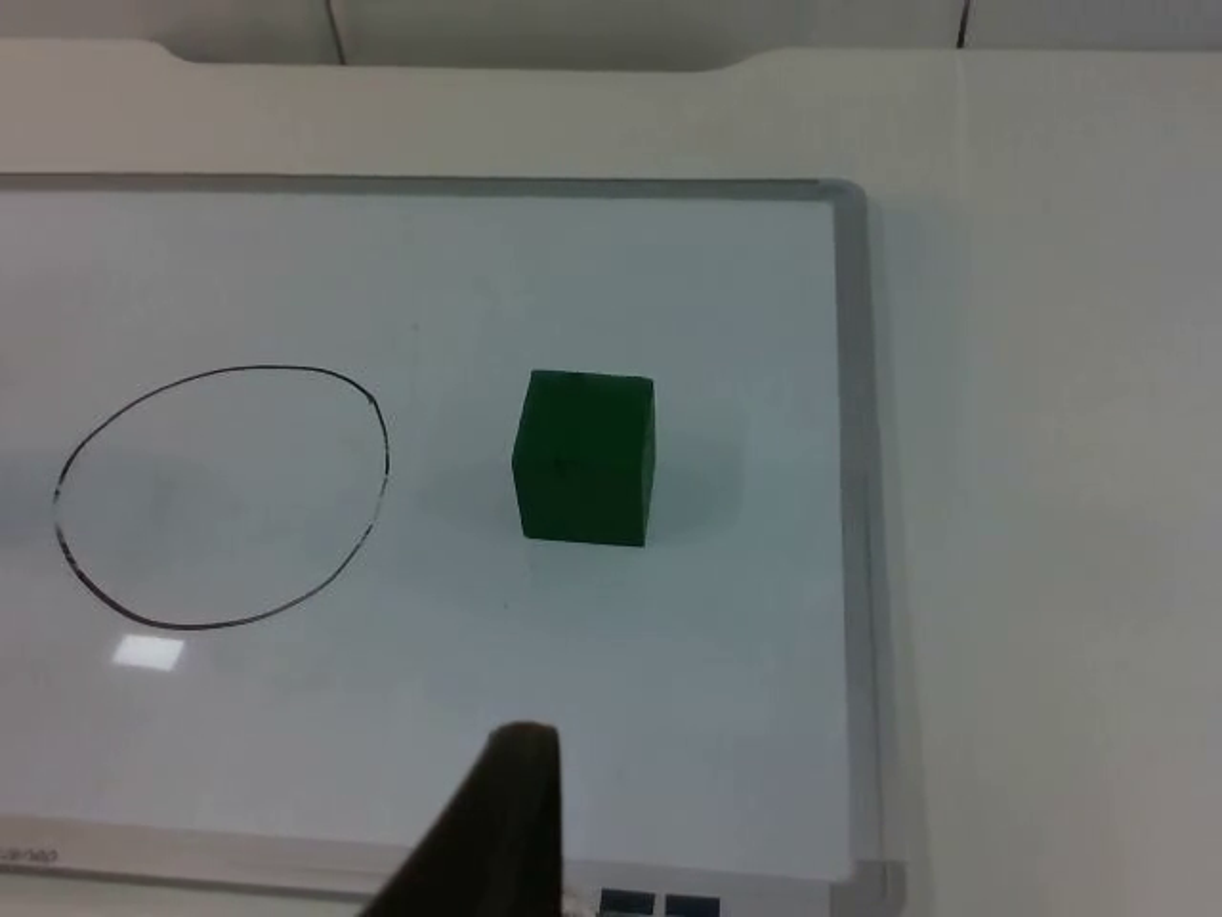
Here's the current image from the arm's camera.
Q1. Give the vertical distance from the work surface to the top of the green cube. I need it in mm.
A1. 56

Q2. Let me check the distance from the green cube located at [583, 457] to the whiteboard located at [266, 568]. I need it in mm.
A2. 143

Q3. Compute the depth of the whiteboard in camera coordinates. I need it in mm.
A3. 475

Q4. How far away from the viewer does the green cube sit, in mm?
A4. 433

